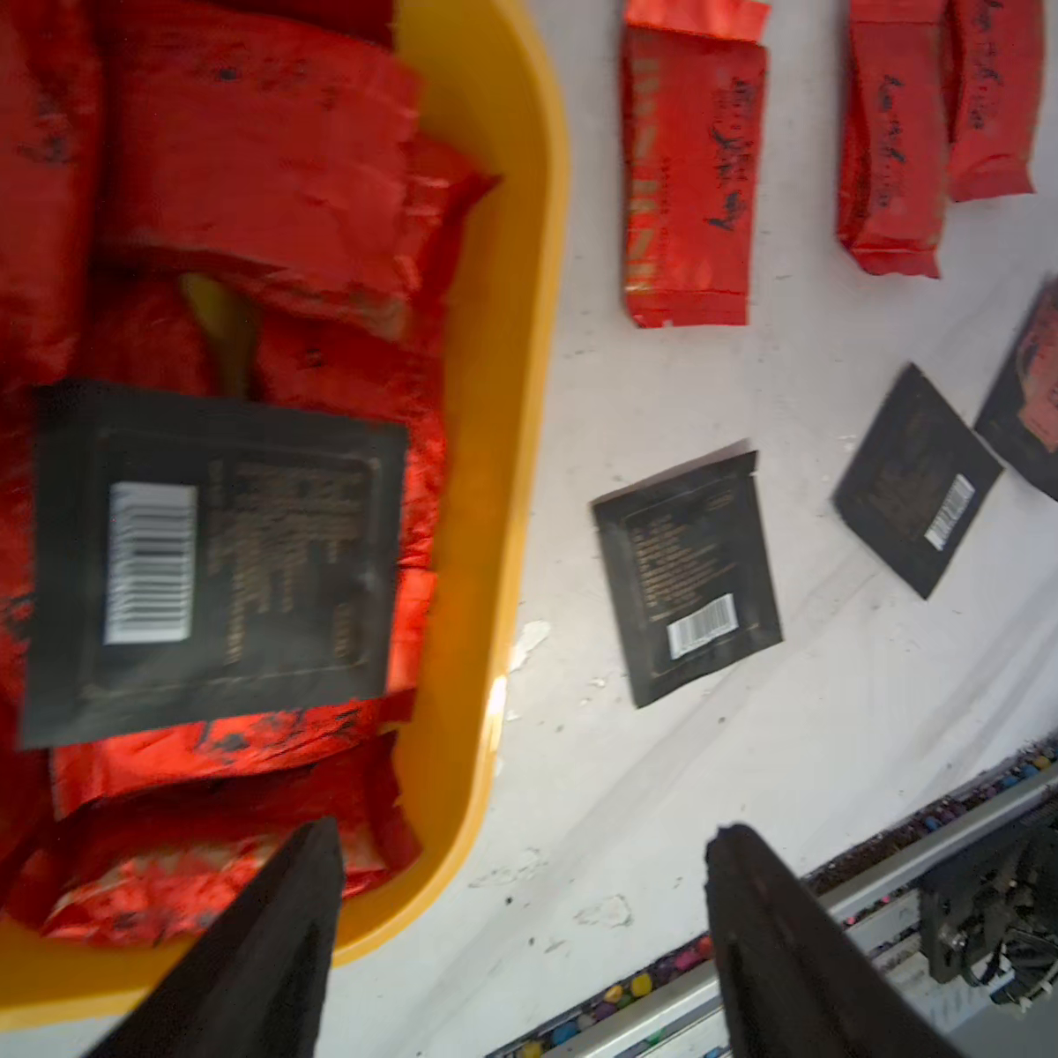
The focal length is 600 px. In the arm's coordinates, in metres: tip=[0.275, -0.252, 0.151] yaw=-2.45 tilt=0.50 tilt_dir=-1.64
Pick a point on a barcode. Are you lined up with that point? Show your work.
Barcode: pixel (150, 548)
Where the gripper would land: (420, 657)
Offset right in the image ≈ -0.067 m
Offset up in the image ≈ 0.040 m
Image right, in the arm's axes = (cos(yaw), sin(yaw)) = (cos(-2.45), sin(-2.45)) = (-0.770, -0.638)
Image up, in the arm's axes = (-sin(yaw), cos(yaw)) = (0.638, -0.770)
Move = offset right · image right + offset up · image up = -0.067 · (-0.770, -0.638) + 0.040 · (0.638, -0.770) = (0.077, 0.012) m
New position = tip + move = (0.275, -0.252) + (0.077, 0.012) = (0.352, -0.240) m
Distance to move = √(0.077² + 0.012²) = 0.078 m
Lined up (within 0.02 m)? 0.078 ≥ 0.02, so no
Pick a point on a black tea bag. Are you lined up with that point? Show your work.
Black tea bag: pixel (679, 526)
Where the gripper would land: (420, 657)
Offset right in the image ≈ 0.114 m
Offset up in the image ≈ 0.031 m
Image right, in the arm's axes = (cos(yaw), sin(yaw)) = (cos(-2.45), sin(-2.45)) = (-0.770, -0.638)
Image up, in the arm's axes = (-sin(yaw), cos(yaw)) = (0.638, -0.770)
Move = offset right · image right + offset up · image up = 0.114 · (-0.770, -0.638) + 0.031 · (0.638, -0.770) = (-0.068, -0.097) m
New position = tip + move = (0.275, -0.252) + (-0.068, -0.097) = (0.207, -0.349) m
Distance to move = √((-0.068)² + (-0.097)²) = 0.118 m
Lined up (within 0.02 m)? 0.118 ≥ 0.02, so no
